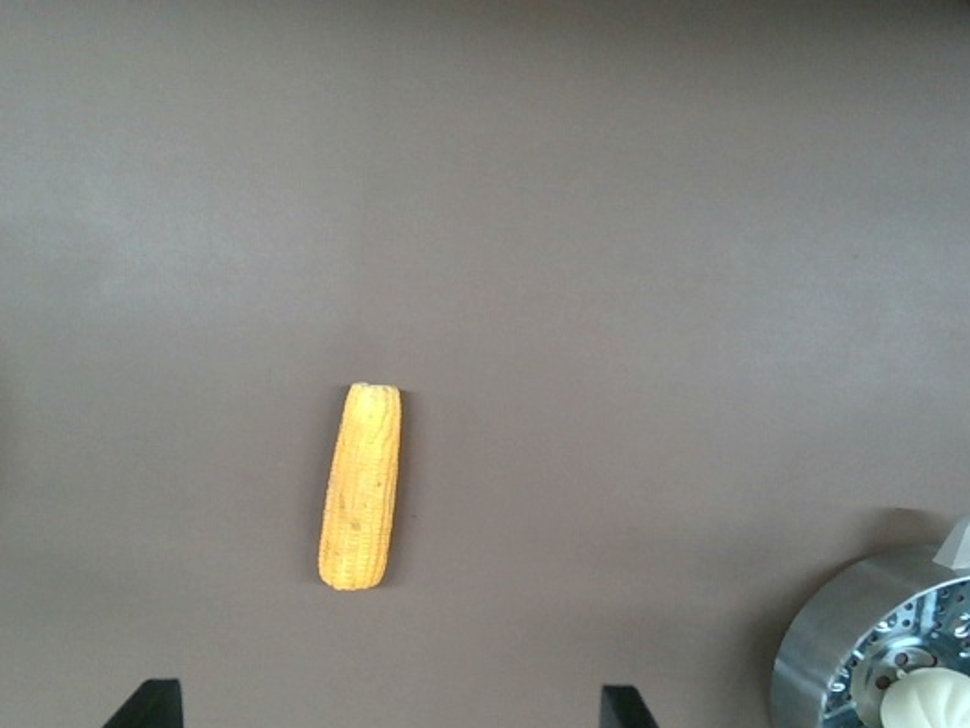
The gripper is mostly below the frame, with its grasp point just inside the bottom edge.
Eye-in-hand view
depth at the corn @ (x=360, y=494) - 51.0 cm
the corn @ (x=360, y=494) offset from gripper (L/R) - 4.6 cm left
